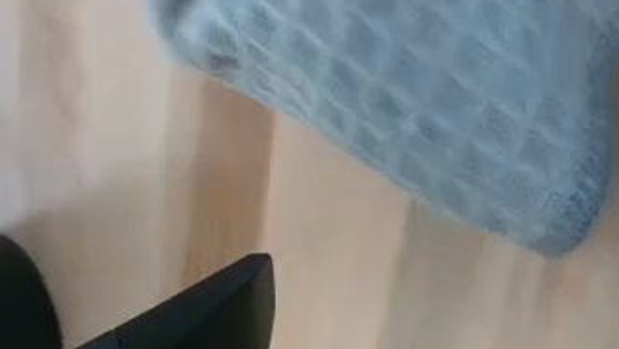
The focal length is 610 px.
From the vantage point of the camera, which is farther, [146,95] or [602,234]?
[146,95]

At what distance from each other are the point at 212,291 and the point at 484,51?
0.056 m

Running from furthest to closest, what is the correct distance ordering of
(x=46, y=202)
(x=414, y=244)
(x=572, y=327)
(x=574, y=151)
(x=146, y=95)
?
(x=46, y=202), (x=146, y=95), (x=414, y=244), (x=572, y=327), (x=574, y=151)

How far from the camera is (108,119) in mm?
214

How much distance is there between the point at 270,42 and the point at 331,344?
0.306 ft

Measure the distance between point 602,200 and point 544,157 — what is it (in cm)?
2.2

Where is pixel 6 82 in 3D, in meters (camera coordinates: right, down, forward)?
(-0.117, -0.036, 0.256)

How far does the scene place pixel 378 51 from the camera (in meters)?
0.099

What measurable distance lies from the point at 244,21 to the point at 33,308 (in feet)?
0.669

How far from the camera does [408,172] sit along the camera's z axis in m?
0.106

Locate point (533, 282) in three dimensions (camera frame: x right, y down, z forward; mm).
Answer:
(47, 23, 123)

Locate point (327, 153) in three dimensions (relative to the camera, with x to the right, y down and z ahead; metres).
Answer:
(0.005, -0.005, 0.154)

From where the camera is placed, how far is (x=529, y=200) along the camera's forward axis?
0.100 meters

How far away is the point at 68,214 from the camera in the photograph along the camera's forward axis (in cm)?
24.5

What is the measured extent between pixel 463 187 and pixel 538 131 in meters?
0.016

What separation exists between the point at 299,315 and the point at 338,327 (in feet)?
0.046

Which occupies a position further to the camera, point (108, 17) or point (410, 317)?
point (108, 17)

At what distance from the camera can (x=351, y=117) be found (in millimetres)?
104

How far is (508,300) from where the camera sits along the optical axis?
0.420 ft

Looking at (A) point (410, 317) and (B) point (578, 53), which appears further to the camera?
(A) point (410, 317)

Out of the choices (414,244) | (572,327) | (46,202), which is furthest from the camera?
(46,202)

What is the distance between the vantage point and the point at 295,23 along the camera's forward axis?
100 millimetres

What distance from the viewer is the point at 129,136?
20.9 cm
